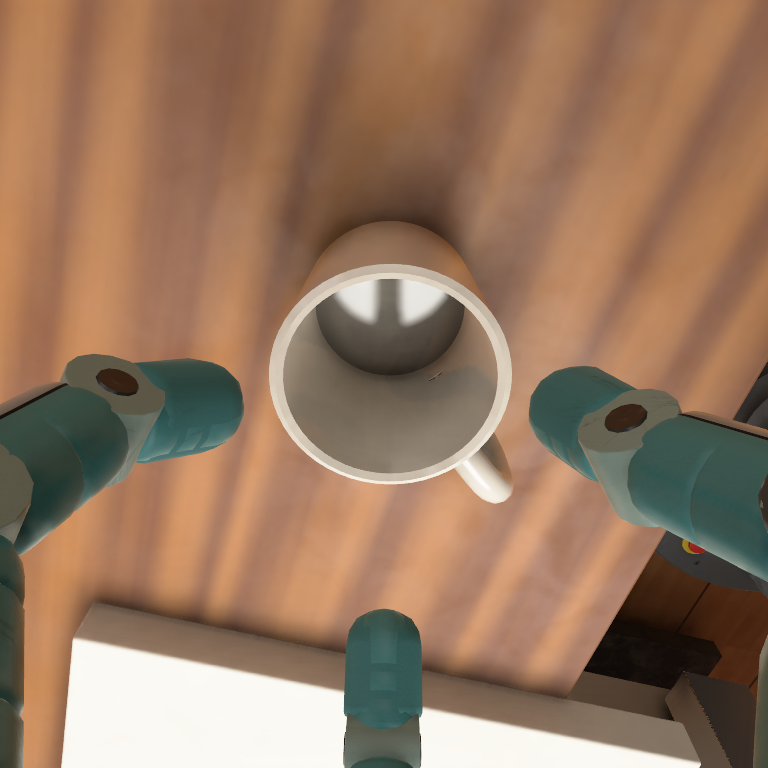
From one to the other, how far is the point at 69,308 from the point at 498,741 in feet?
0.966

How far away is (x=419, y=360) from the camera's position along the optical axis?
25.1 centimetres

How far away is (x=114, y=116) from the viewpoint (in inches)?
8.59

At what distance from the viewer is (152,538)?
11.75 inches

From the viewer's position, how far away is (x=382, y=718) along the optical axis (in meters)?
0.135

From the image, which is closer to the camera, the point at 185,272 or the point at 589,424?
the point at 589,424

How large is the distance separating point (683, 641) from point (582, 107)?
1355 mm

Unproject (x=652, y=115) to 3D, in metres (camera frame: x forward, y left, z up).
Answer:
(0.217, -0.094, 0.094)

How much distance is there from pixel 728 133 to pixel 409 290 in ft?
0.411

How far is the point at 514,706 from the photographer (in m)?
0.328

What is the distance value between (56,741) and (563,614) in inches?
11.89

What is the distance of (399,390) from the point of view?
9.50 inches

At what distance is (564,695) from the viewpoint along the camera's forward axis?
1.125ft

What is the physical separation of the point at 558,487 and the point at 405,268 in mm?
161

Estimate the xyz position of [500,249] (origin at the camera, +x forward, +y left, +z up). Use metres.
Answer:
(0.237, -0.045, 0.052)

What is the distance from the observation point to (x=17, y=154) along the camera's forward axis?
0.224 m

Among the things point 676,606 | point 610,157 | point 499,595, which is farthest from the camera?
point 676,606

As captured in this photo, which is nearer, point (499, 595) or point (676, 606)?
point (499, 595)

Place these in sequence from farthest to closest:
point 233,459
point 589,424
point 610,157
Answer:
point 233,459 → point 610,157 → point 589,424

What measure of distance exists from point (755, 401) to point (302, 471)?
0.598 metres

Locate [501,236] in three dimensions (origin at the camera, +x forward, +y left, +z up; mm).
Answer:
(235, -45, 56)

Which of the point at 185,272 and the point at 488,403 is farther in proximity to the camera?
the point at 185,272

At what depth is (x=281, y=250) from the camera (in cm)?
23.8
